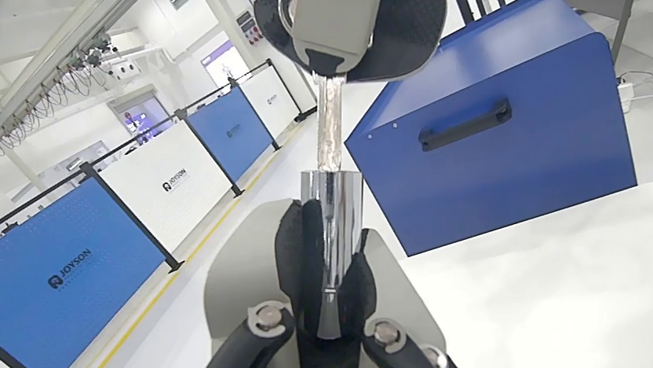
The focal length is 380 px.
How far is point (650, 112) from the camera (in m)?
1.72
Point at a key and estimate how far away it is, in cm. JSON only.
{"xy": [331, 130], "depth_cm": 11.6}
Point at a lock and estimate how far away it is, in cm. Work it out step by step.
Location: (331, 212)
Edge pixels: (332, 79), (332, 338)
Apparent size = 338 - 79 = 259 px
Actual size: about 7.7 cm
Depth = focal length * actual size / apparent size = 380 * 7.7 / 259 = 11.3 cm
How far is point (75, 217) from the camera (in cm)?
310.4
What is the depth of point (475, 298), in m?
0.52
